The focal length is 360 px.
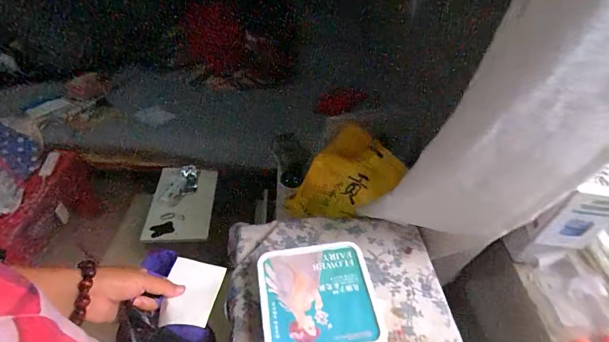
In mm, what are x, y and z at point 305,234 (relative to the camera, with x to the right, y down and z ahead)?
(2, 134, 767)

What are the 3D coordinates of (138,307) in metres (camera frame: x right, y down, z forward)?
(-0.221, 0.183, 0.482)

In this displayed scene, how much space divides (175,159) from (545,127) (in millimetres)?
1309

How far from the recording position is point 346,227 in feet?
2.625

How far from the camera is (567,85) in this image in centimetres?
35.9

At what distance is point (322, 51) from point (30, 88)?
1434mm

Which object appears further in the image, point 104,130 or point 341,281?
point 104,130

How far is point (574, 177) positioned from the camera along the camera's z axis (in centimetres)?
48.6

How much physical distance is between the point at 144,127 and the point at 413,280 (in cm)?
114.6

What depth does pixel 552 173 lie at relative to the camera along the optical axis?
48.3 cm

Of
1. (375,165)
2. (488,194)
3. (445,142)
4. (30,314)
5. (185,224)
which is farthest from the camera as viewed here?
(185,224)

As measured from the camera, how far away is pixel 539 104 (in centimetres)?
37.9

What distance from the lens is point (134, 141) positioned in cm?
141.9

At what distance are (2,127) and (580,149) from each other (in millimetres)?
1769

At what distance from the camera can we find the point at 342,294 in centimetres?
61.6

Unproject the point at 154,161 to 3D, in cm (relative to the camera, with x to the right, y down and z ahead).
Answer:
(-60.8, -4.0, 146.6)

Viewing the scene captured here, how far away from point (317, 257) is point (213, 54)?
397 millimetres

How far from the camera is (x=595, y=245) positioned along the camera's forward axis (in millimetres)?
680

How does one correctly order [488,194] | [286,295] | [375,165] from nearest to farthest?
[488,194] < [286,295] < [375,165]

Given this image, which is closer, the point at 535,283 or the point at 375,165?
the point at 535,283

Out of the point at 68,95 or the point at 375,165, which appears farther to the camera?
the point at 68,95

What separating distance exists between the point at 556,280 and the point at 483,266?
0.406ft

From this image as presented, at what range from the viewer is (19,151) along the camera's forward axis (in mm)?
1384
